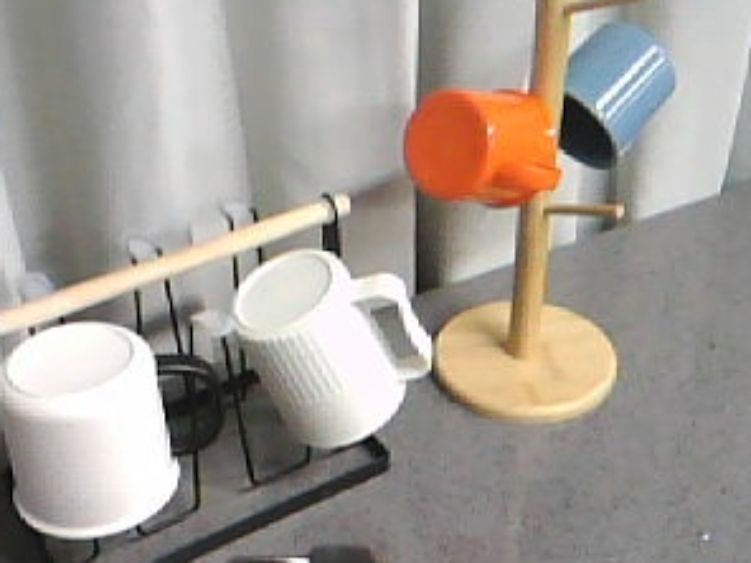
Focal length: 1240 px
Trading the positions of the cup at 333,374 and the orange mug at 478,145, which of them, the cup at 333,374 or the orange mug at 478,145, moves to the right? -> The cup
Suppose the orange mug at 478,145 and the cup at 333,374 swapped positions. From the camera's view, which side of the orange mug at 478,145 would the cup at 333,374 sit on, right or left? -> Right
If the picture loses rows of pixels from its top, does the cup at 333,374 outlast the orange mug at 478,145? -> Yes
